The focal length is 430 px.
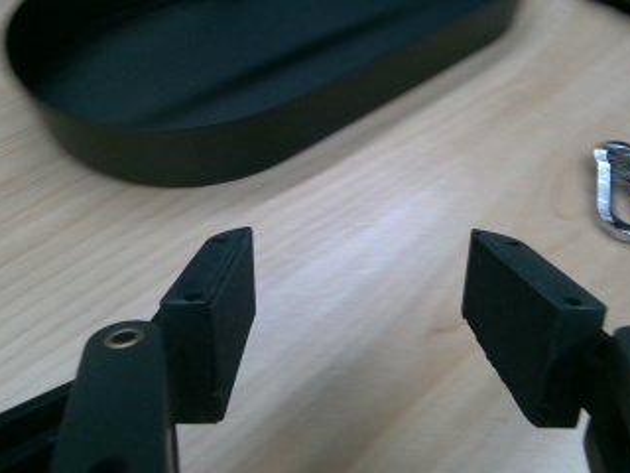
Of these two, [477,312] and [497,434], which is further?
[497,434]

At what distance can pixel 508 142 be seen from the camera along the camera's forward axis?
19.3 cm

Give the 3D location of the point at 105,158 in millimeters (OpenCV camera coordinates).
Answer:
(-81, -30, 164)

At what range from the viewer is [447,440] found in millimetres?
122

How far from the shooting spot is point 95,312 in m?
0.143

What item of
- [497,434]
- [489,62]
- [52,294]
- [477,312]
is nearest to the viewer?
[477,312]

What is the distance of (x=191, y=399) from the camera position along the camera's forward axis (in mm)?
74

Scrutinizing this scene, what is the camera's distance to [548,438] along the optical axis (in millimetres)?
123

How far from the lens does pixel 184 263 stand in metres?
0.154

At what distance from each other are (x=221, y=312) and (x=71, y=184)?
133mm

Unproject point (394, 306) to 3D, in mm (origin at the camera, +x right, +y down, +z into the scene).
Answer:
(27, 24, 146)

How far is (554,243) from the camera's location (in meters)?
0.162

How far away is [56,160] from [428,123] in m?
0.165

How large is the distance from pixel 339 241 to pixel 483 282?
0.075 meters

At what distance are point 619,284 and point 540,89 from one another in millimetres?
112

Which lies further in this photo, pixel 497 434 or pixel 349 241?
pixel 349 241

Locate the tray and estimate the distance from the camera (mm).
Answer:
[227, 89], 206 mm

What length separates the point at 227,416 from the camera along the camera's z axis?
0.125 meters
